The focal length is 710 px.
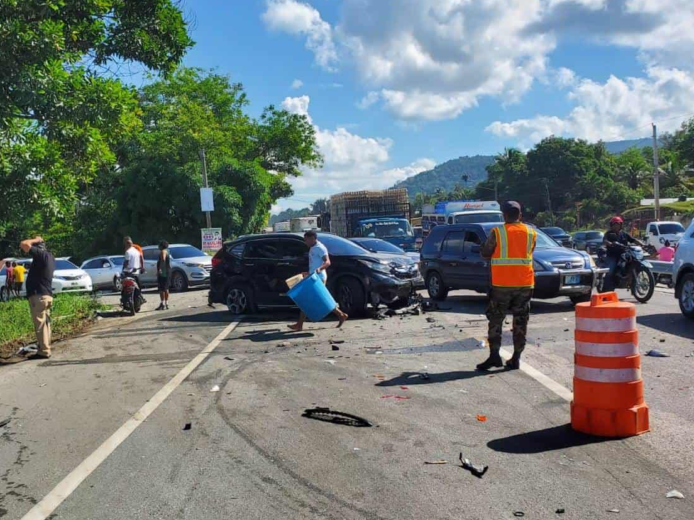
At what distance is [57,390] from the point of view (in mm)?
8726

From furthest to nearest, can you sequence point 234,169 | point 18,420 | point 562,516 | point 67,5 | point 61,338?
1. point 234,169
2. point 61,338
3. point 67,5
4. point 18,420
5. point 562,516

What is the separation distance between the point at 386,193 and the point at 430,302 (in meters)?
23.5

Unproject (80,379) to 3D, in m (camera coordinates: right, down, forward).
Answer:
(-3.57, 1.61, 9.42)

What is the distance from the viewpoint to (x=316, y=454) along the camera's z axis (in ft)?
18.3

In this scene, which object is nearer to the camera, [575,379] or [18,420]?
[575,379]

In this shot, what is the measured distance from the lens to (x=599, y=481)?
15.8ft

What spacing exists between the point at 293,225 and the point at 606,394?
37.3 m

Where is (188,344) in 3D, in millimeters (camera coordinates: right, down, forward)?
(-2734, 1453, 12159)

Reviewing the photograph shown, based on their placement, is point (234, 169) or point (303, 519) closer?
point (303, 519)

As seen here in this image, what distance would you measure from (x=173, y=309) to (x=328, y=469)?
14.6 meters

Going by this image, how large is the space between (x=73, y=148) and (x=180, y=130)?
35619 mm

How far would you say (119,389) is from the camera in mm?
8621

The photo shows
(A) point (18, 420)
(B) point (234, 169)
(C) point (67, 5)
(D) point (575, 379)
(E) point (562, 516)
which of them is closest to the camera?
(E) point (562, 516)

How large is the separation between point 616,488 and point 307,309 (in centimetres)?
819

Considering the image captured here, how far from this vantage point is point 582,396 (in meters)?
5.87

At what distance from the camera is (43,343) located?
1154 centimetres

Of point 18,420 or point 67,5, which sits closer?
point 18,420

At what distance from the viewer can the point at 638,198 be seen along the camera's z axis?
74241mm

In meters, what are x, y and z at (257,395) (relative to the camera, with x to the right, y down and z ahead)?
(-0.98, 1.48, 7.77)

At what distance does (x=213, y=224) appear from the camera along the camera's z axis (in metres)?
39.6

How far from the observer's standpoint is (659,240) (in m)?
32.7

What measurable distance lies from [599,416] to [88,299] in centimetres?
1606
